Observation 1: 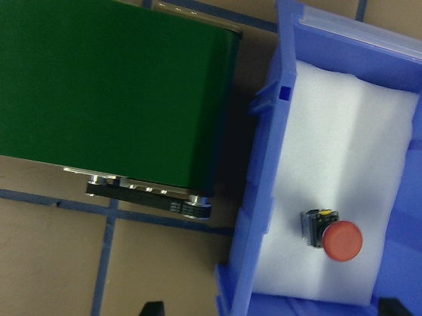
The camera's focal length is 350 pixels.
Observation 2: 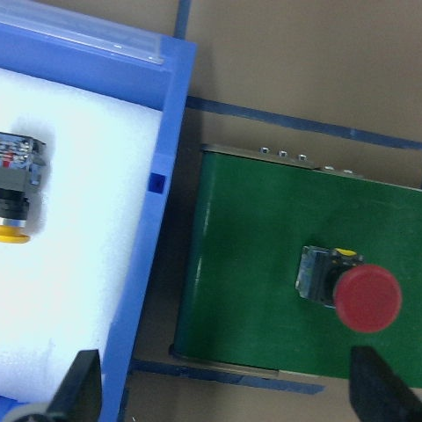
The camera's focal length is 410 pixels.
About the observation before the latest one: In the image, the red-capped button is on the right.
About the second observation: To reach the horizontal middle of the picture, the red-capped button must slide left.
